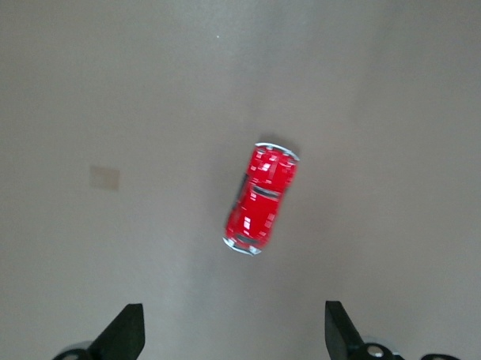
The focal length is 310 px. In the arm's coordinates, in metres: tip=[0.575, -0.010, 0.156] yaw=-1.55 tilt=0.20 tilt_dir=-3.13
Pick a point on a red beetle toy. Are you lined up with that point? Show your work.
Red beetle toy: pixel (263, 199)
Going straight down, the gripper lands at: (244, 217)
Offset right in the picture ≈ 0.018 m
Offset up in the picture ≈ 0.020 m
Picture right, in the arm's axes = (cos(yaw), sin(yaw)) = (cos(-1.55), sin(-1.55)) = (0.021, -1.000)
Picture up, in the arm's axes = (-sin(yaw), cos(yaw)) = (1.000, 0.021)
Move = offset right * picture right + offset up * picture up = 0.018 * (0.021, -1.000) + 0.020 * (1.000, 0.021) = (0.020, -0.018) m
Target = tip + move = (0.575, -0.010) + (0.020, -0.018) = (0.595, -0.028) m
Distance to move = sqrt(0.020^2 + (-0.018)^2) = 0.027 m
Lined up (within 0.02 m)? 0.027 >= 0.02, so no
